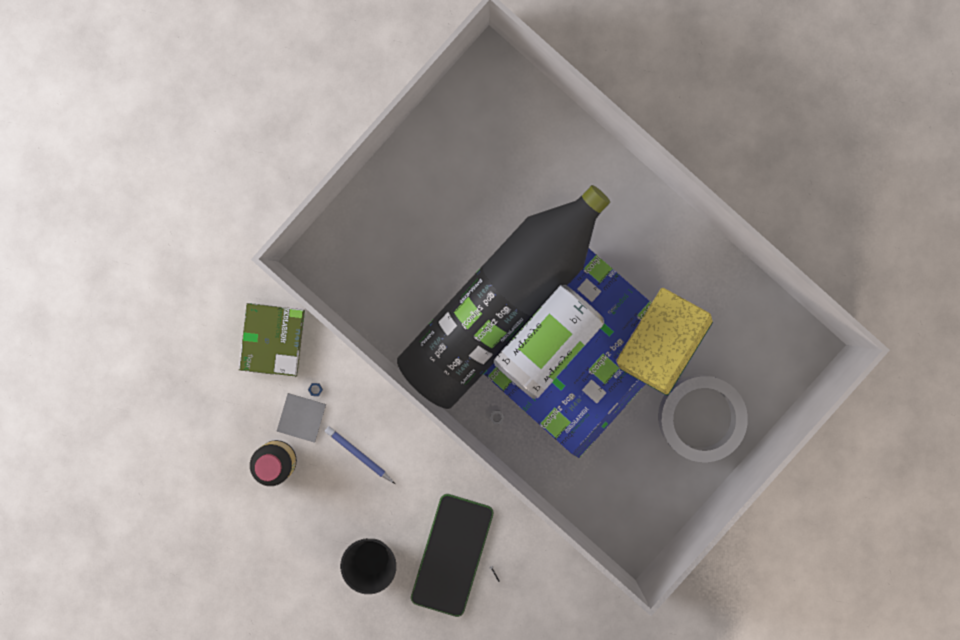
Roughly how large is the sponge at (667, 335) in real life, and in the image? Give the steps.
Real span ≈ 10.8 cm
Opposite edges: (640, 380), (688, 302)
Span in pixels = √((688 − 640)² + (380 − 302)²) = 92 px
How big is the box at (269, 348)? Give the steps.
Real span ≈ 8.1 cm
Opposite edges: (267, 373), (275, 306)
Span in pixels = √((275 − 267)² + (373 − 306)²) = 67 px
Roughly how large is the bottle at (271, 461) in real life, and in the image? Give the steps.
Real span ≈ 4.9 cm
Opposite edges: (258, 448), (287, 477)
Span in pixels = √((287 − 258)² + (477 − 448)²) = 41 px
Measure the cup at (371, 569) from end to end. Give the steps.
Real span ≈ 6.7 cm
Opposite edges: (348, 546), (387, 585)
Span in pixels = √((387 − 348)² + (585 − 546)²) = 55 px
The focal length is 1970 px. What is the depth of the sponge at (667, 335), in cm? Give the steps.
Depth = focal length × real span ÷ span in pixels = 1970 × 10.8 ÷ 92 = 231.3 cm
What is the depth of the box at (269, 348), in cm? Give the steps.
Depth = focal length × real span ÷ span in pixels = 1970 × 8.1 ÷ 67 = 238.2 cm
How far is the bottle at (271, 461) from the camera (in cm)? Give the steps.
Depth = focal length × real span ÷ span in pixels = 1970 × 4.9 ÷ 41 = 235.4 cm
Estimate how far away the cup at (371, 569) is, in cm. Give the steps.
Depth = focal length × real span ÷ span in pixels = 1970 × 6.7 ÷ 55 = 240.0 cm
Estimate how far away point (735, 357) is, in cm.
241.7
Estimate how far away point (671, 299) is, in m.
2.29
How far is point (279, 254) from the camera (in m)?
2.36
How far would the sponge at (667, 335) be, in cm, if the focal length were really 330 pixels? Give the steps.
Depth = focal length × real span ÷ span in pixels = 330 × 10.8 ÷ 92 = 38.7 cm
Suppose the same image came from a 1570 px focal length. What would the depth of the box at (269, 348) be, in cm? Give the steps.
Depth = focal length × real span ÷ span in pixels = 1570 × 8.1 ÷ 67 = 189.8 cm
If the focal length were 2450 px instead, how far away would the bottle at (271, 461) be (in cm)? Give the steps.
Depth = focal length × real span ÷ span in pixels = 2450 × 4.9 ÷ 41 = 292.8 cm
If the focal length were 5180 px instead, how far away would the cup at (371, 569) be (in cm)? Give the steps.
Depth = focal length × real span ÷ span in pixels = 5180 × 6.7 ÷ 55 = 631.0 cm
